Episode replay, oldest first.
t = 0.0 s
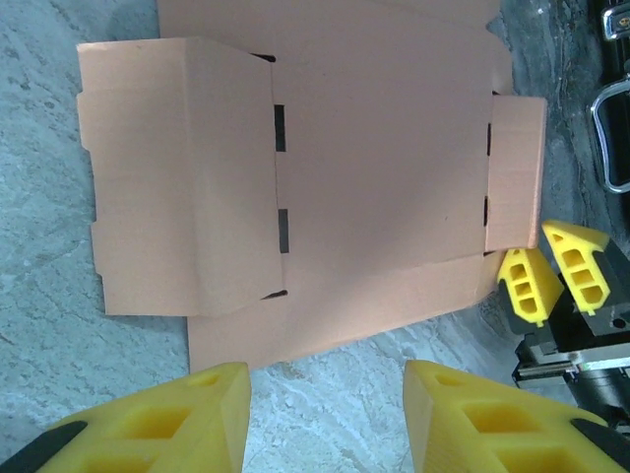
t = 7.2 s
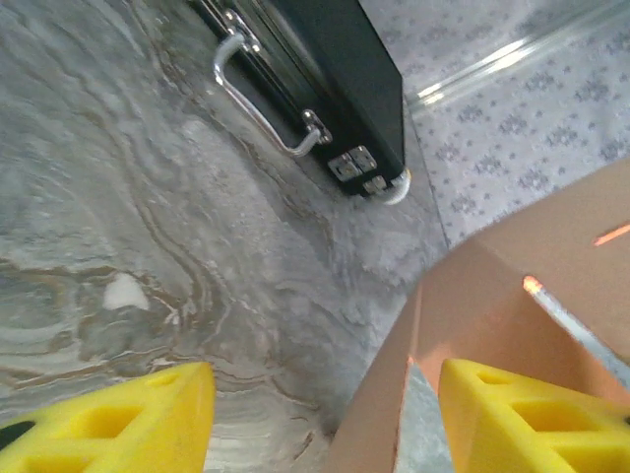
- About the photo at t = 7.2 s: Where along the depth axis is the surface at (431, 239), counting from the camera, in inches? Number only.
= 24.1
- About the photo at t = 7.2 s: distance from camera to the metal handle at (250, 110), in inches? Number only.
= 11.6
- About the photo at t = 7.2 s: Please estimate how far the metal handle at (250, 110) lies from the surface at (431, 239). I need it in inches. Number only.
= 15.9
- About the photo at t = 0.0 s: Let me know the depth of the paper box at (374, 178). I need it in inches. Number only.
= 7.8
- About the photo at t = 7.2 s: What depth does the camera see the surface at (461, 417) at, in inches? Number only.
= 3.1
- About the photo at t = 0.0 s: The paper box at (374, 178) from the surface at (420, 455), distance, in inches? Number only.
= 5.6
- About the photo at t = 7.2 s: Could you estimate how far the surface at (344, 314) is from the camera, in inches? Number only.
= 13.1
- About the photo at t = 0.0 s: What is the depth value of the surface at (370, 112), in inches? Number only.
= 7.6
